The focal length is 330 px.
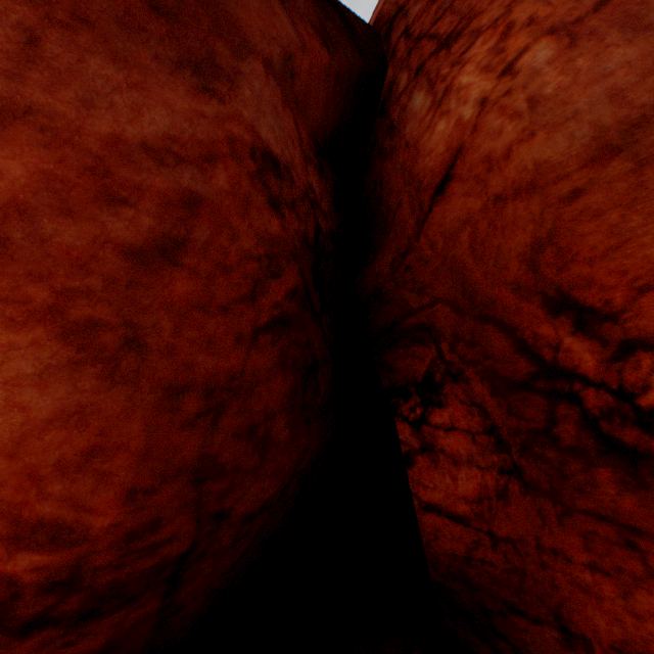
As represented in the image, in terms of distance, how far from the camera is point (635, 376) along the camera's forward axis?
255 centimetres

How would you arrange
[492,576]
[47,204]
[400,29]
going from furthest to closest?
1. [400,29]
2. [492,576]
3. [47,204]

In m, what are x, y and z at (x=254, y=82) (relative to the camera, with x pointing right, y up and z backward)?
(-0.54, 1.85, -2.47)

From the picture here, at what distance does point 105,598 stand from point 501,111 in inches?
195

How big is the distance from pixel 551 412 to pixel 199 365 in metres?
3.29

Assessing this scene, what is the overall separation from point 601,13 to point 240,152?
10.5ft

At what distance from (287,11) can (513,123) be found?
2.24 metres

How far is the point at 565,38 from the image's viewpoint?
279 cm

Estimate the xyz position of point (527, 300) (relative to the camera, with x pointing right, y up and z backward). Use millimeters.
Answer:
(1953, 253, -3180)

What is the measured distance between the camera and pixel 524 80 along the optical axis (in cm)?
289

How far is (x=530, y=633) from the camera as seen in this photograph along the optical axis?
3.46m

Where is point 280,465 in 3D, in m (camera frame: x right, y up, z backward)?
(-0.51, -1.51, -3.56)

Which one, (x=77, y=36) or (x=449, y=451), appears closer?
(x=77, y=36)

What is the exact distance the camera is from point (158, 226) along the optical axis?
7.07ft

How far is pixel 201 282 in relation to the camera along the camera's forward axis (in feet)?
7.64

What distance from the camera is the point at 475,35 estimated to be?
3387 millimetres

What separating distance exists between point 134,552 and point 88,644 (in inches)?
28.1

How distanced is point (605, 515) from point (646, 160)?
2978 millimetres

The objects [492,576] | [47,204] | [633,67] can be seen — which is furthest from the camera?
[492,576]

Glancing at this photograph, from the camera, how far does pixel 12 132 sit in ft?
6.13

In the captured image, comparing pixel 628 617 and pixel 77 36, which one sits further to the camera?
pixel 628 617

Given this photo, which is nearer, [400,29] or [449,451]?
[449,451]

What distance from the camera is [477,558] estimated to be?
382 cm
